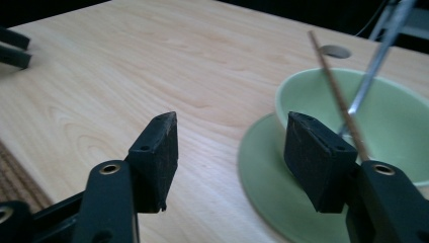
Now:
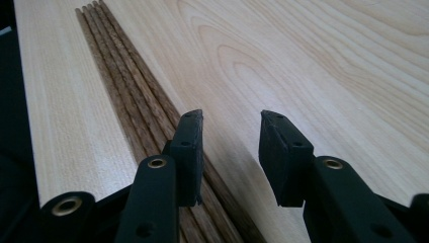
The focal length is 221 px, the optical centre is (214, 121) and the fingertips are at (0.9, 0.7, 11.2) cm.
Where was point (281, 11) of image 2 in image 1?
[125, 104]
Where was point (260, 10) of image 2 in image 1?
[111, 106]
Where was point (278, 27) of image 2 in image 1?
[122, 116]
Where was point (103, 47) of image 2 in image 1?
out of view
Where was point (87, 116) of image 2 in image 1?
out of view
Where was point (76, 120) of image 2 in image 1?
out of view
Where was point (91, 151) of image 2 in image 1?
out of view
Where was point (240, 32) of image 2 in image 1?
[95, 124]
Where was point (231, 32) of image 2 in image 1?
[89, 125]
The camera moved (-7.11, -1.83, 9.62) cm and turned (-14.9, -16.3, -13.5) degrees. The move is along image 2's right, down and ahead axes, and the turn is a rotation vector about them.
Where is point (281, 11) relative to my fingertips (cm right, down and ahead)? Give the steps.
Match in image 1: (125, 104)
Lens distortion: small
With the camera's turn undone = (125, 104) rotated by (14.9, 16.3, 13.5) degrees = (202, 34)
Shift in x = 202 - 281 = -79 px
Pixels from centre = 202 - 214 = -12 px
Depth = (focal length * move right - pixels from centre * move ahead) / shift = (221 * (-7.11) - (-12) * 9.62) / (-79) = (-1571.31 - (-115.44)) / (-79) = -1455.87 / (-79) = 18.4 cm
Right of the camera = (x - centre x) * depth / focal length = (281 - 214) * 18.4 / 221 = 5.6 cm
Down from the camera = (y - centre y) * depth / focal length = (11 - 121) * 18.4 / 221 = -9.2 cm
From the fingertips = (right, down, depth) - fingertips = (5.6, -9.2, 18.4) - (0.9, 0.7, 11.2) = (4.7, -9.9, 7.2) cm
Would the fingertips close on that exact spot? no
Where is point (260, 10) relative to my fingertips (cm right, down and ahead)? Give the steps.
Match in image 1: (111, 106)
Lens distortion: small
With the camera's turn undone = (111, 106) rotated by (14.9, 16.3, 13.5) degrees = (189, 33)
Shift in x = 189 - 260 = -71 px
Pixels from centre = 189 - 214 = -25 px
Depth = (focal length * move right - pixels from centre * move ahead) / shift = (221 * (-7.11) - (-25) * 9.62) / (-71) = (-1571.31 - (-240.5)) / (-71) = -1330.81 / (-71) = 18.7 cm
Right of the camera ~ 4.0 cm
Down from the camera ~ -9.5 cm
From the fingertips = (right, down, depth) - fingertips = (4.0, -9.5, 18.7) - (0.9, 0.7, 11.2) = (3.1, -10.2, 7.5) cm
Would the fingertips close on that exact spot? no
